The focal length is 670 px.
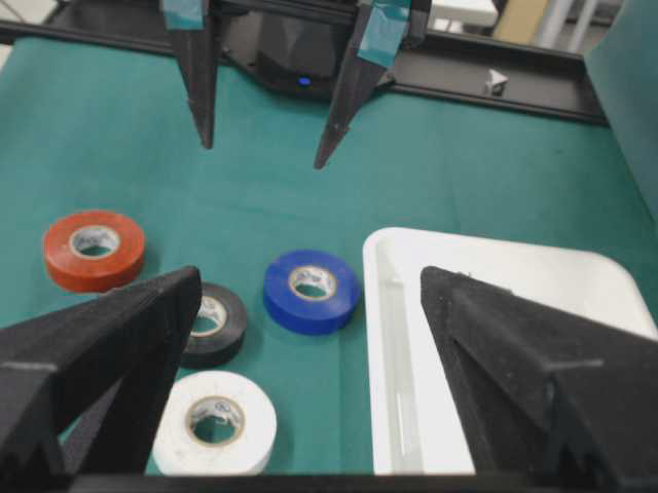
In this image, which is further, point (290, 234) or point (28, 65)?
point (28, 65)

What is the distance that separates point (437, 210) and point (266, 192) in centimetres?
15.8

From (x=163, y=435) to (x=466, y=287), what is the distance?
29.6cm

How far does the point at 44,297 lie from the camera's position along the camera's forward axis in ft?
1.50

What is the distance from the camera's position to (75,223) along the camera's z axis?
49.0 cm

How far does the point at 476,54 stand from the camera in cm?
87.4

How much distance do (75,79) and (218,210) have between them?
236 mm

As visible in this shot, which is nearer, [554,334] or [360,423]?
[554,334]

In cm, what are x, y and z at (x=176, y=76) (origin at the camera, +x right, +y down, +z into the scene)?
(-15.8, -18.9, 70.3)

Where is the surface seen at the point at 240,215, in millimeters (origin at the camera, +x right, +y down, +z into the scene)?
(-72, -34, 558)

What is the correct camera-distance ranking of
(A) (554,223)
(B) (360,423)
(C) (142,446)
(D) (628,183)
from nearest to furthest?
(C) (142,446) < (B) (360,423) < (A) (554,223) < (D) (628,183)

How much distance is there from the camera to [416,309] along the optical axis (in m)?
0.52

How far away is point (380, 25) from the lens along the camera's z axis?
0.29m

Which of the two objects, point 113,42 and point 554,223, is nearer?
point 554,223

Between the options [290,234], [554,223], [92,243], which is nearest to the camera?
[92,243]

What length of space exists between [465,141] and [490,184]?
0.248 feet

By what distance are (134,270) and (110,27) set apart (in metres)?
0.41

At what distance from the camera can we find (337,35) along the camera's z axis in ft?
2.30

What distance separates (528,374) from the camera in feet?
0.30

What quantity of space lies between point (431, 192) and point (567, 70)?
15.29 inches

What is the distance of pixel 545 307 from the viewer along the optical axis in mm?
114

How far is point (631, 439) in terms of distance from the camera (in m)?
0.08

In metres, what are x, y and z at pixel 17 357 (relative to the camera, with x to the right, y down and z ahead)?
(-0.042, 0.014, 0.091)
